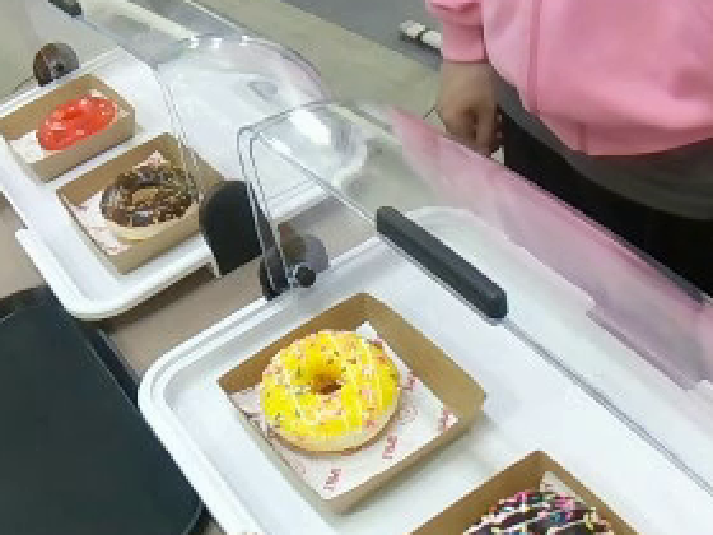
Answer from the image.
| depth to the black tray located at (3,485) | 63 cm |
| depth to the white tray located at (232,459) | 60 cm |
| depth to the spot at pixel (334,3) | 303 cm |
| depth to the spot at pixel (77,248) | 82 cm |
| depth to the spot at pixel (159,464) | 62 cm |
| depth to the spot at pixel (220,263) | 75 cm |
